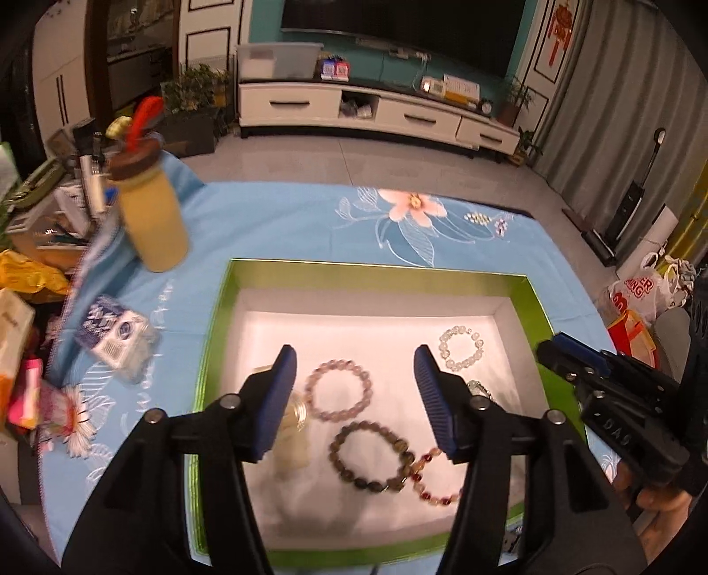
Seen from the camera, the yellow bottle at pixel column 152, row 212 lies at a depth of 21.1 centimetres.
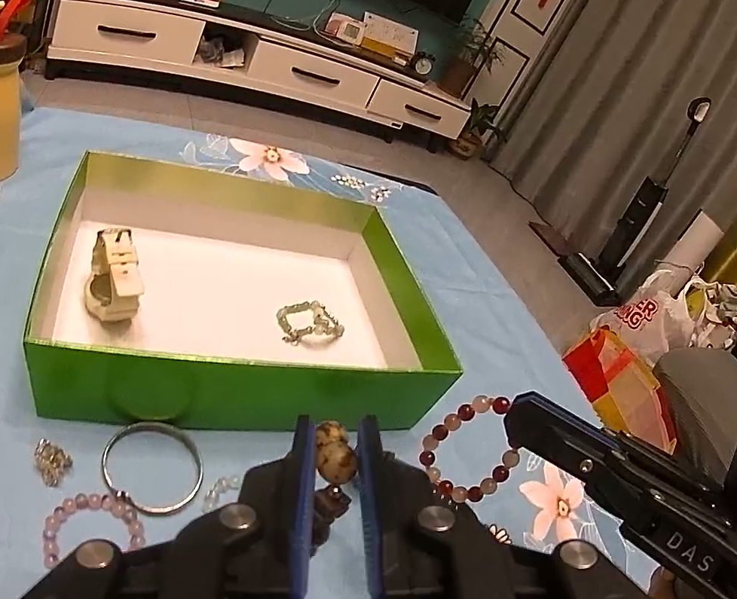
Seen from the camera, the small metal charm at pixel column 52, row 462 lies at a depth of 19.6 centimetres.
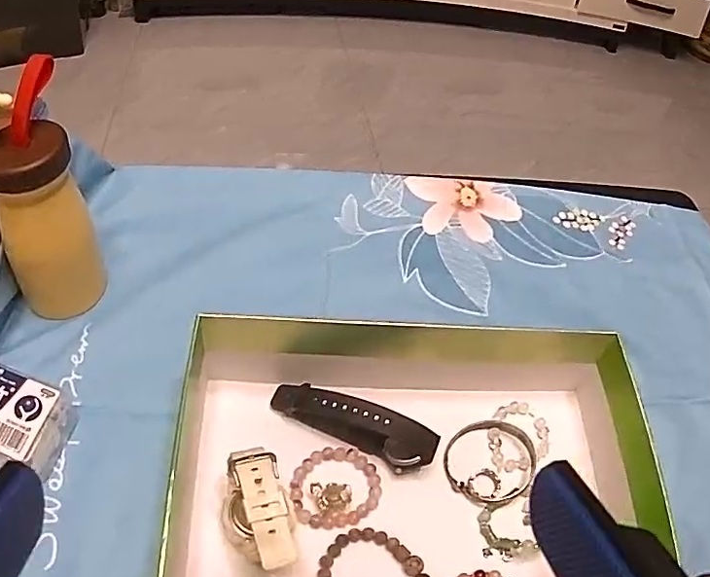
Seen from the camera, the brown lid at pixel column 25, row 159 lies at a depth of 31.9 centimetres.
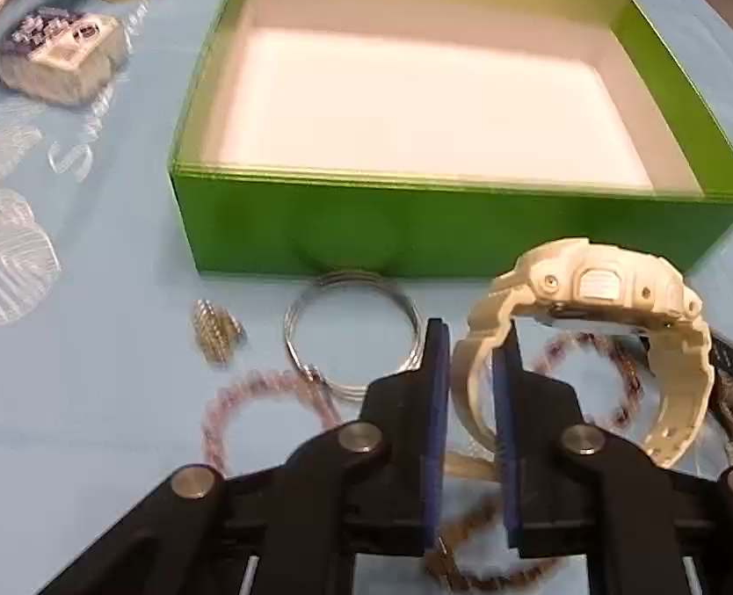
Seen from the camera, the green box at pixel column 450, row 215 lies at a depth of 21.6 centimetres.
